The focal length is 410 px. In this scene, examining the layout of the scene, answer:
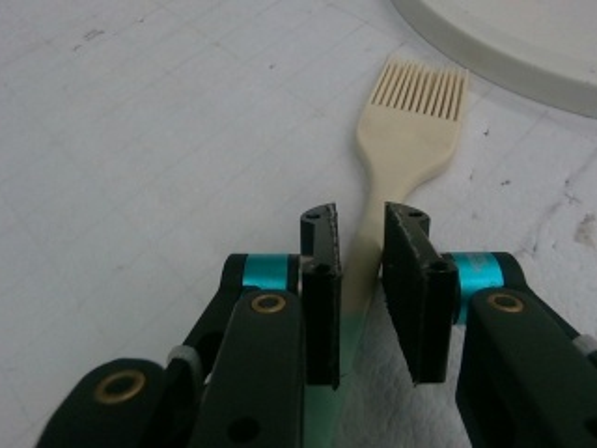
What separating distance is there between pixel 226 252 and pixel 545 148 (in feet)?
0.341

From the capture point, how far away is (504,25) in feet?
0.448

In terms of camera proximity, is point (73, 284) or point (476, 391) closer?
point (476, 391)

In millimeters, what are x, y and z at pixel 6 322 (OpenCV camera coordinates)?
(-79, 26, 113)

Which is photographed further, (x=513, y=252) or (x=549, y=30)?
(x=549, y=30)

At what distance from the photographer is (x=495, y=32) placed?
5.33 inches

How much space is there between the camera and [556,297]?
3.96 inches

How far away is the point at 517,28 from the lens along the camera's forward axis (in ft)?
0.444

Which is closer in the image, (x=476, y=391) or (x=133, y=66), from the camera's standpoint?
(x=476, y=391)

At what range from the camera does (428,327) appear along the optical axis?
0.071m

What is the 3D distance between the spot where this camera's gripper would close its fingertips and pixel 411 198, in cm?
2.4

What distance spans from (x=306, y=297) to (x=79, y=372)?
6.9 cm

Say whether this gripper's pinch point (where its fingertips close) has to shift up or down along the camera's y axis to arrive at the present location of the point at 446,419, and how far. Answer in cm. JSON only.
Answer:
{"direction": "down", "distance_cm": 3.7}

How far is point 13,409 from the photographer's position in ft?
0.331

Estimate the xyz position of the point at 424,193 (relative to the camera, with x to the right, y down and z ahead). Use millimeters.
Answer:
(38, -9, 120)

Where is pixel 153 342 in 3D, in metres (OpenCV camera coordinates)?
(-0.037, 0.030, 0.105)

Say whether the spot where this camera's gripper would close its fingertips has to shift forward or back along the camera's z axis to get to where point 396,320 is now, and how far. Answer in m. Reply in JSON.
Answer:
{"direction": "back", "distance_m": 0.022}

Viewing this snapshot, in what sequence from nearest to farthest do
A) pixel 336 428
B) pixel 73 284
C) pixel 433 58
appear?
pixel 336 428 → pixel 73 284 → pixel 433 58

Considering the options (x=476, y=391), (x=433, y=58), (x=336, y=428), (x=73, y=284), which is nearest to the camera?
(x=476, y=391)

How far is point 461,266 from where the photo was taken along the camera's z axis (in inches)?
2.91

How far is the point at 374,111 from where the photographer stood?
132mm

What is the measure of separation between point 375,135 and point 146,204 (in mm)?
75

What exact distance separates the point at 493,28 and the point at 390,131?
0.056 m

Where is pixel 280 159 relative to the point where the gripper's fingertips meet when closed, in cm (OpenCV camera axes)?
(-2.0, -2.7, 1.9)

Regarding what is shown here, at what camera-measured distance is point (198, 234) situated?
0.120 metres

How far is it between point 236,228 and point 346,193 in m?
0.034
